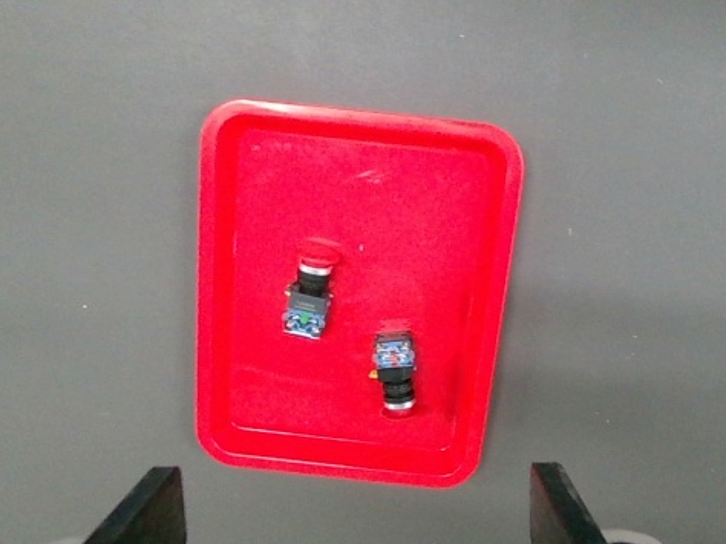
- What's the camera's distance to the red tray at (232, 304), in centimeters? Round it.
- 55 centimeters.
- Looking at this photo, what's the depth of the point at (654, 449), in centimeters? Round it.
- 55 centimeters.
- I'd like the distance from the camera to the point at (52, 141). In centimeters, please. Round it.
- 53 centimeters.
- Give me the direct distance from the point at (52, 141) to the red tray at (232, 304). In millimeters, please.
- 208 millimeters.
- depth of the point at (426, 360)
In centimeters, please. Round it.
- 54 centimeters.
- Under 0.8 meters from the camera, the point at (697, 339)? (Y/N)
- Y.
